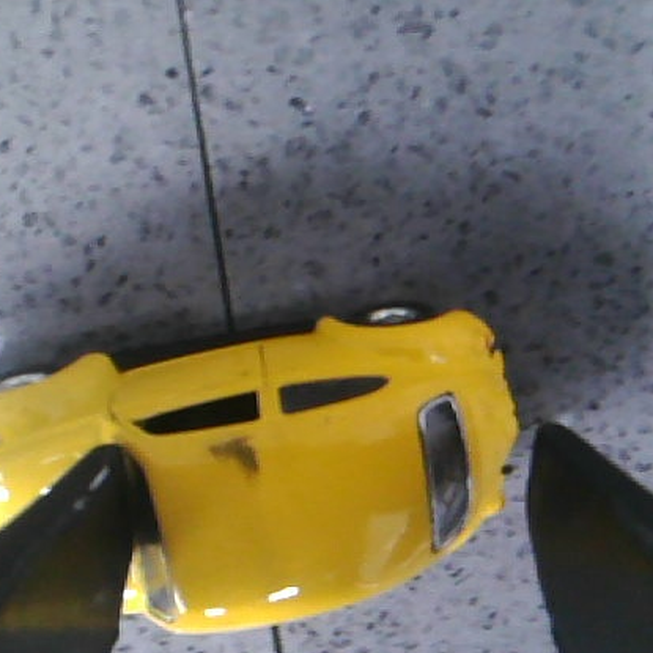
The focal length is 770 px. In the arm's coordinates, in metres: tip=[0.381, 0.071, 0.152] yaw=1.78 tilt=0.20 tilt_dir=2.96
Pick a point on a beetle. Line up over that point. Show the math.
Beetle: pixel (284, 466)
Going straight down, the gripper lands at: (343, 495)
Offset right in the image ~ -0.009 m
Offset up in the image ~ 0.007 m
Image right, in the arm's axes = (cos(yaw), sin(yaw)) = (cos(1.78), sin(1.78)) = (-0.208, 0.978)
Image up, in the arm's axes = (-sin(yaw), cos(yaw)) = (-0.978, -0.208)
Move = offset right * image right + offset up * image up = -0.009 * (-0.208, 0.978) + 0.007 * (-0.978, -0.208) = (-0.005, -0.010) m
Goal = tip + move = (0.381, 0.071) + (-0.005, -0.010) = (0.376, 0.061) m
Distance to move = sqrt((-0.005)**2 + (-0.010)**2) = 0.011 m
Already lined up (within 0.02 m)? 0.011 < 0.02, so yes
